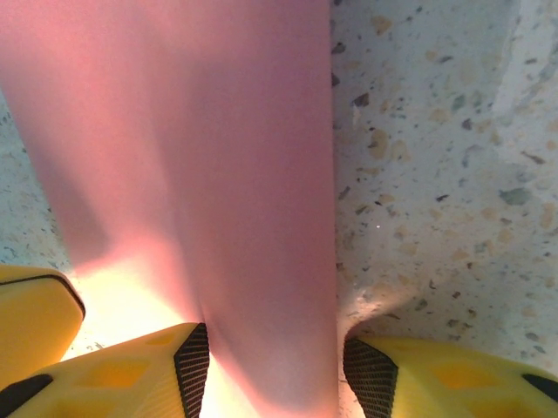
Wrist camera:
Query: How far is the spot at (154, 111) from where the picture was taken? Reply in plain English.
Result: From the lens, the spot at (154, 111) is about 3.1 inches away.
Query: Give me the depth of the spot at (160, 258). Reply in plain English.
Result: The spot at (160, 258) lies at roughly 3.9 inches from the camera.
Query: What depth would a depth sensor at the camera report for the spot at (442, 140)? Reply in plain English.
Result: The camera sees the spot at (442, 140) at a depth of 2.4 inches.
